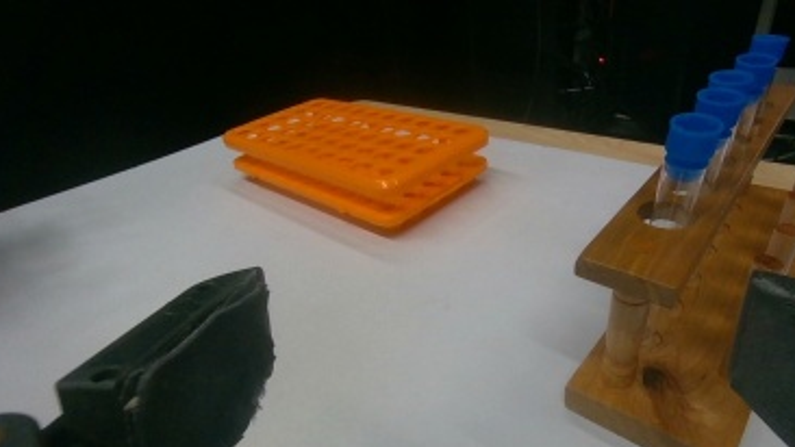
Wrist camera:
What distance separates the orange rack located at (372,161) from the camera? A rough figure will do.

36cm

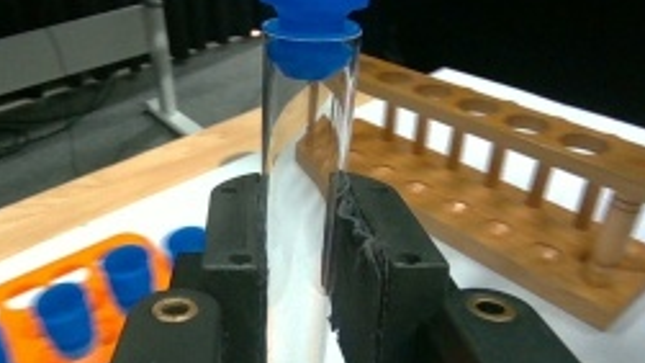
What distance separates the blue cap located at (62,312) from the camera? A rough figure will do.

16cm

